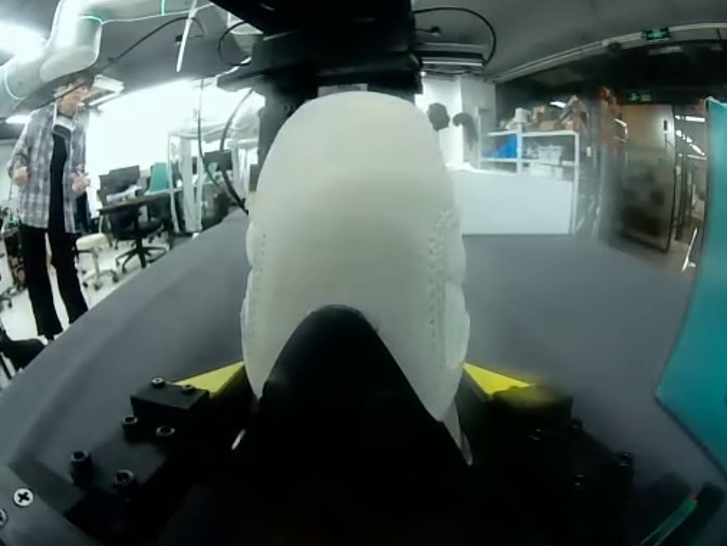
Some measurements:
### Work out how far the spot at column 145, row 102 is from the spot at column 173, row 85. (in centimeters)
approx. 52.9 centimeters

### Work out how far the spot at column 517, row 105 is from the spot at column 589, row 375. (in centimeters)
approx. 539.3 centimeters

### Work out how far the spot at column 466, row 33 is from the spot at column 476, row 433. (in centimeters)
approx. 521.9 centimeters

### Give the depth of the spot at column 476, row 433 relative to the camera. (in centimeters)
approx. 8.5 centimeters

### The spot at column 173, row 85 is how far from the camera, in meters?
approx. 3.097 meters

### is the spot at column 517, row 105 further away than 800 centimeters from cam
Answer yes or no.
no

